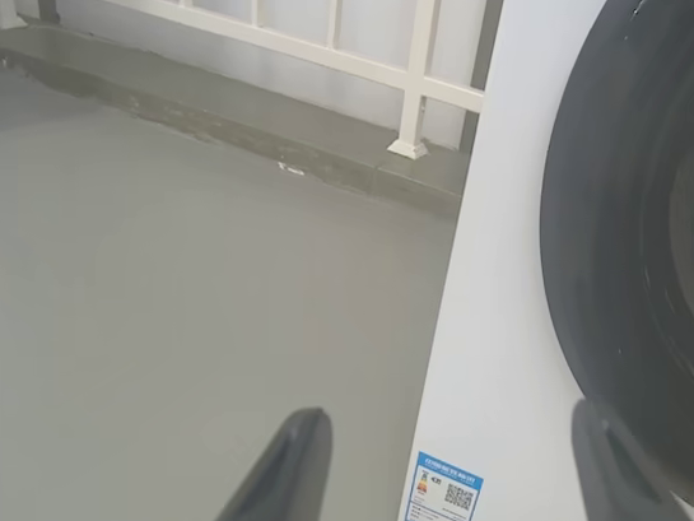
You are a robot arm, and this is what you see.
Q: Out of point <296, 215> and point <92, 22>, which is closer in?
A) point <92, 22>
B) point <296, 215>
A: B
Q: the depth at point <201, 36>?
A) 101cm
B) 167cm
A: B
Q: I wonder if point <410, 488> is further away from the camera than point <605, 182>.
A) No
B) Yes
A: B
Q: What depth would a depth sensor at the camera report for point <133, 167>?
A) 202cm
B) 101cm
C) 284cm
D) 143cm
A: D
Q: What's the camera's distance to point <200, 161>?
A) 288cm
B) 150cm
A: B
